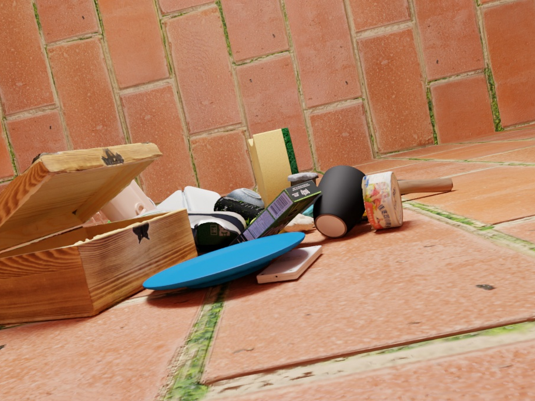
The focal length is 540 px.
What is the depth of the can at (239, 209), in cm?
108.7
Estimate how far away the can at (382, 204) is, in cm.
82.2
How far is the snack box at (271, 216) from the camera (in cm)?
84.5
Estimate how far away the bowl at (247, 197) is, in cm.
121.6
